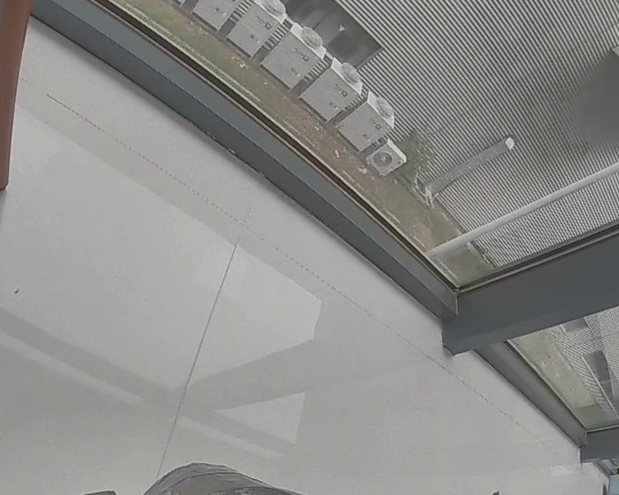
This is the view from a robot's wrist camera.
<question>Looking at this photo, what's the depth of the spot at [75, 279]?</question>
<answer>About 444 millimetres from the camera.</answer>
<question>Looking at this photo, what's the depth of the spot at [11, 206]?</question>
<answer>About 419 millimetres from the camera.</answer>
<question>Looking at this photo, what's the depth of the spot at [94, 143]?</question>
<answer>About 546 millimetres from the camera.</answer>
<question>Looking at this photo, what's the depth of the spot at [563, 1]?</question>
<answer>About 494 millimetres from the camera.</answer>
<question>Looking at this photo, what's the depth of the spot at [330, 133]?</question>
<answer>About 807 millimetres from the camera.</answer>
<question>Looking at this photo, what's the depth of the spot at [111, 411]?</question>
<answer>About 405 millimetres from the camera.</answer>
